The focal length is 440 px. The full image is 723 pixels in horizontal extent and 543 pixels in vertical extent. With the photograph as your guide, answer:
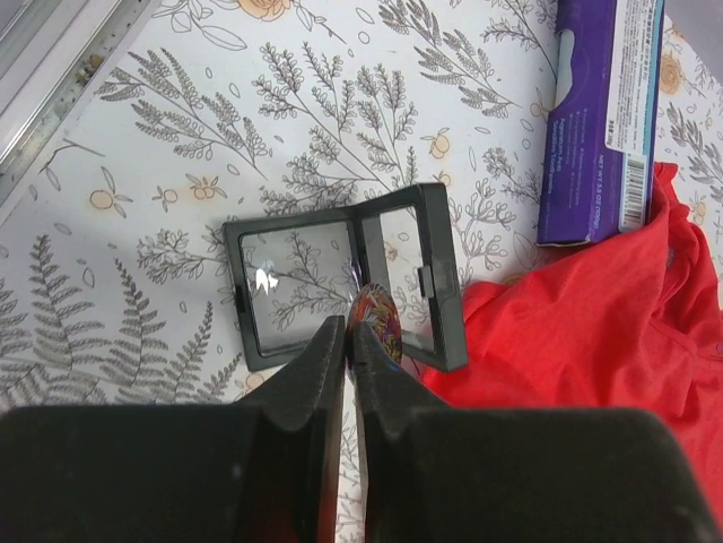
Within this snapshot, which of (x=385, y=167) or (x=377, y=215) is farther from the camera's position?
(x=385, y=167)

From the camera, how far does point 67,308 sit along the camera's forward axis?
18.3cm

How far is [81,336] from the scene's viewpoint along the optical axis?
0.607 feet

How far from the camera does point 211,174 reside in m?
0.202

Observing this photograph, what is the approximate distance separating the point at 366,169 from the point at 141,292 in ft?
0.405

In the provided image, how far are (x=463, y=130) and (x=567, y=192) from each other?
69 mm

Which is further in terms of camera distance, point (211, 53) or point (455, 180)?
point (455, 180)

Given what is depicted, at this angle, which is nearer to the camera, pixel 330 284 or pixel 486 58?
pixel 330 284

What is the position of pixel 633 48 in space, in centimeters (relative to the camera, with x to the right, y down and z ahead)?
(15.6, -12.6, 24.3)

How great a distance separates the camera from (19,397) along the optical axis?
0.584 feet

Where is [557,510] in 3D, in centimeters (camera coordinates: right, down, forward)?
(1.4, 1.6, 2.9)

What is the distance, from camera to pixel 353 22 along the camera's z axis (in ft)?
0.739

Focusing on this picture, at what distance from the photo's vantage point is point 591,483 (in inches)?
1.19

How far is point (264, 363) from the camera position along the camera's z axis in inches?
8.15

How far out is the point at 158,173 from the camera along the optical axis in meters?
0.194

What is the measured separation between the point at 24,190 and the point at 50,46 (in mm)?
63

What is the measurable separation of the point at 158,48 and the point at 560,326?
26.3cm

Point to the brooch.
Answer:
[380,325]
